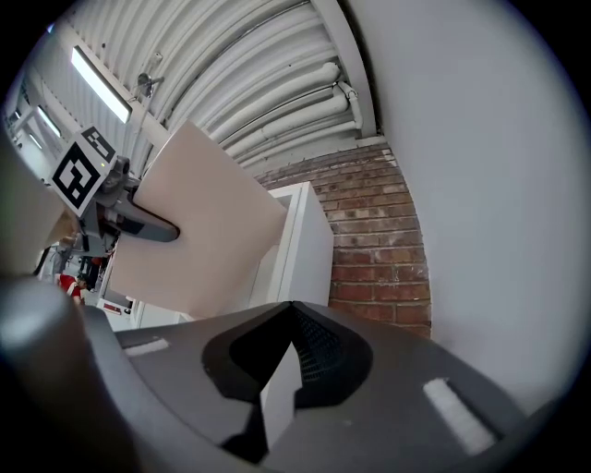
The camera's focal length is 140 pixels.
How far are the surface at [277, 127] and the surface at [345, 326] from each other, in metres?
0.892 metres

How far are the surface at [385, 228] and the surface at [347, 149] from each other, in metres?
0.599 metres

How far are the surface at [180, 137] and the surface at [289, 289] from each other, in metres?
0.249 metres

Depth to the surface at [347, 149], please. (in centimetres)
76.9 centimetres

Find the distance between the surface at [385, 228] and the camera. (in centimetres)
45.1 centimetres

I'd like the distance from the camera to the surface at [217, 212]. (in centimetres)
20.3 centimetres

